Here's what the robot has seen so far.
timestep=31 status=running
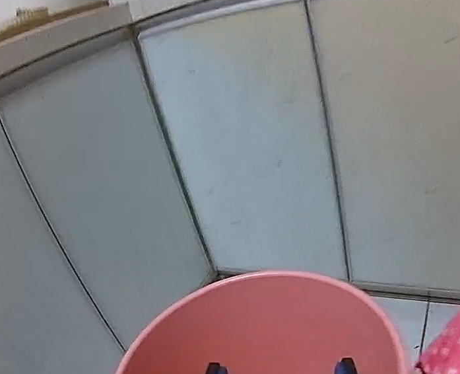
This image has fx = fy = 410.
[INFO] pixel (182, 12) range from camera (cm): 76.1
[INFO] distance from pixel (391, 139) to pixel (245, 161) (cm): 31.2
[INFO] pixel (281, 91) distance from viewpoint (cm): 75.4
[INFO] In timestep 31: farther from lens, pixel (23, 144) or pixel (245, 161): pixel (245, 161)
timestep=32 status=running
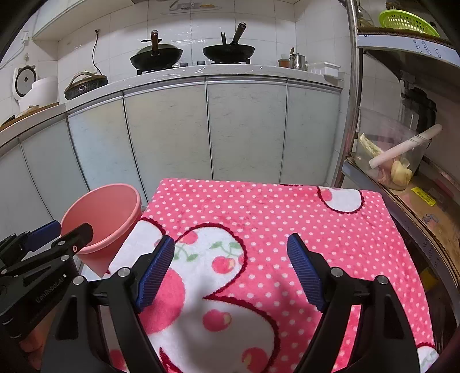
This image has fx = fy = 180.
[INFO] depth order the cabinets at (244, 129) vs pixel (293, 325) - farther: cabinets at (244, 129)
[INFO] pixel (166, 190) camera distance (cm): 35.8
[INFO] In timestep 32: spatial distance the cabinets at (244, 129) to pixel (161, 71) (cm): 48.8
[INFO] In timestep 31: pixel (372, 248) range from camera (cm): 83.4
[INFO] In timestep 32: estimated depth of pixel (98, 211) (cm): 38.3
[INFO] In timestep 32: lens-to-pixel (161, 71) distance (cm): 59.9
